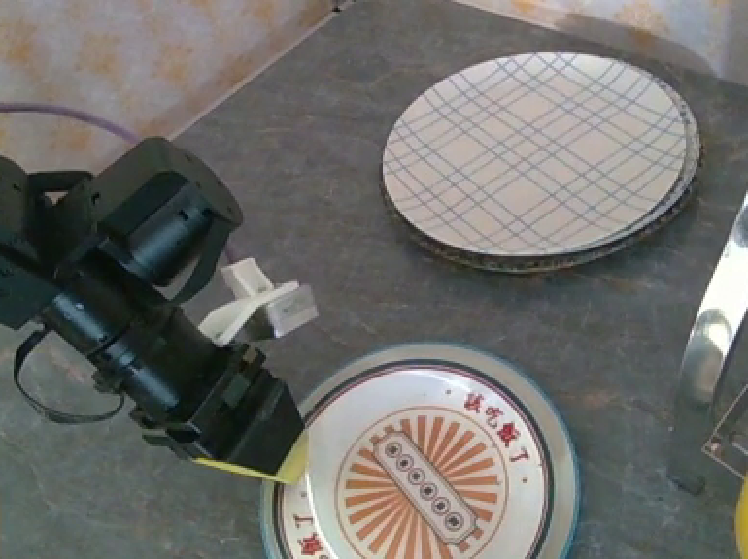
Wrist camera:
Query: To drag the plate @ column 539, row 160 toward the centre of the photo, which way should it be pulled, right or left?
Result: left
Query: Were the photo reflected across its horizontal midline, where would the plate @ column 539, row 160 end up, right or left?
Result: right
